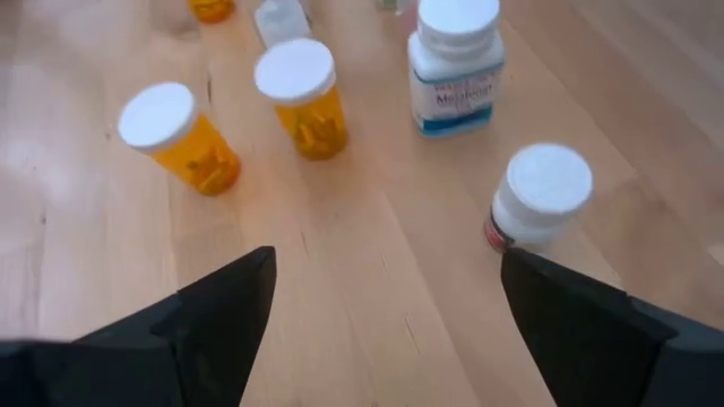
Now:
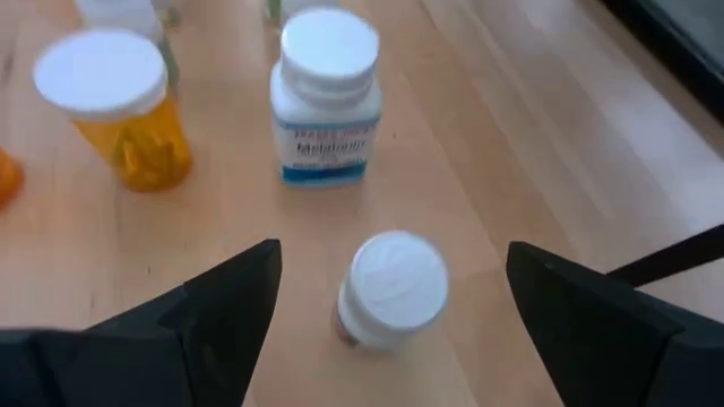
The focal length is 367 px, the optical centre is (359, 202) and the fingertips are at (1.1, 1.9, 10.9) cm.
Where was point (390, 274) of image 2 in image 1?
[541, 174]
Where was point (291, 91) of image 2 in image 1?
[429, 52]
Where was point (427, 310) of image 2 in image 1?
[578, 195]
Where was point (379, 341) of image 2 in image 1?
[535, 234]
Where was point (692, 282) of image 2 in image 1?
out of view
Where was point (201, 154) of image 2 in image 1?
[353, 124]
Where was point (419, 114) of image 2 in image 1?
[533, 54]
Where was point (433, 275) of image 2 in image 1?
[578, 168]
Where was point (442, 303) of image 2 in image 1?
[590, 191]
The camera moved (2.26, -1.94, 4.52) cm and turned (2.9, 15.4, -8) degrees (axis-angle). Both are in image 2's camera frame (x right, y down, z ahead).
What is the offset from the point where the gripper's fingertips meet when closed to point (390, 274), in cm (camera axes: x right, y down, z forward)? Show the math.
In image 1: (541, 174)
Lens distortion: small
With the camera's turn undone = (541, 174) rotated by (-2.9, -15.4, 8) degrees = (431, 211)
Shift in y = 211 - 274 = -63 px
Pixels from centre = 211 - 202 = 9 px
Depth = (focal length * move down - pixels from centre * move ahead) / shift = (367 * (-1.94) - 9 * 4.52) / (-63) = (-711.98 - 40.68) / (-63) = -752.66 / (-63) = 11.9 cm
Right of the camera = (x - centre x) * depth / focal length = (390 - 359) * 11.9 / 367 = 1.0 cm
Down from the camera = (y - centre y) * depth / focal length = (274 - 202) * 11.9 / 367 = 2.3 cm
Offset = (right, down, depth) - fingertips = (1.0, 2.3, 11.9) - (1.1, 1.9, 10.9) = (-0.1, 0.4, 1.0) cm
If I closed now, would that point be between the fingertips? maybe
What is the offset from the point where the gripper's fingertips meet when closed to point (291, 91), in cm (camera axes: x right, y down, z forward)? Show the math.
In image 1: (429, 52)
Lens distortion: small
With the camera's turn undone = (429, 52) rotated by (-2.9, -15.4, 8) degrees = (347, 80)
Shift in x = 347 - 291 = 56 px
Pixels from centre = 347 - 359 = -12 px
Depth = (focal length * move right - pixels from centre * move ahead) / shift = (367 * 2.26 - (-12) * 4.52) / 56 = (829.42 - (-54.24)) / 56 = 883.66 / 56 = 15.8 cm
Right of the camera = (x - centre x) * depth / focal length = (291 - 359) * 15.8 / 367 = -2.9 cm
Down from the camera = (y - centre y) * depth / focal length = (91 - 202) * 15.8 / 367 = -4.8 cm
Offset = (right, down, depth) - fingertips = (-2.9, -4.8, 15.8) - (1.1, 1.9, 10.9) = (-4.0, -6.7, 4.9) cm
If I closed now, would that point be between the fingertips? no
